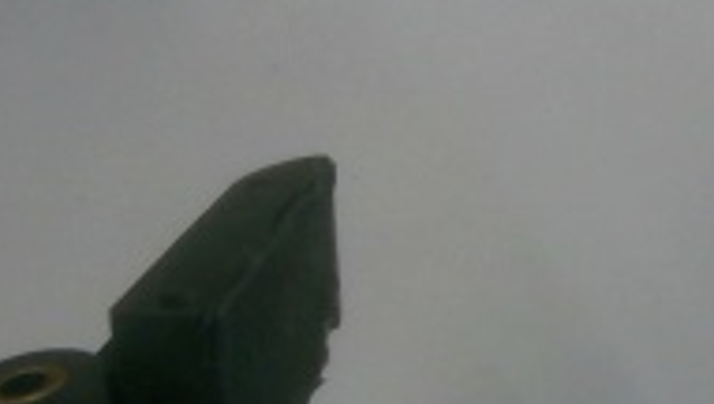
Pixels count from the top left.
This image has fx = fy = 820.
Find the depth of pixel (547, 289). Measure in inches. The range from the camera to pixel (547, 289) is 7.7 inches.
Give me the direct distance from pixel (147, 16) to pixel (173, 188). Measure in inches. The Euclidean distance from pixel (147, 16) to pixel (173, 188) measures 3.0 inches.
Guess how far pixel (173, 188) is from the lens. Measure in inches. The camera depth at pixel (173, 188) is 9.2 inches.
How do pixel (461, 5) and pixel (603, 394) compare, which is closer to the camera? Of pixel (461, 5) and pixel (603, 394), the one in front from the camera's view is pixel (603, 394).
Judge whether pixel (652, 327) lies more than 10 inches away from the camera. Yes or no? no
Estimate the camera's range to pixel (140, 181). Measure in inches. Seen from the camera, pixel (140, 181) lies at a depth of 9.3 inches.
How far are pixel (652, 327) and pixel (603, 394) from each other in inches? From pixel (652, 327) to pixel (603, 394) it is 0.8 inches.
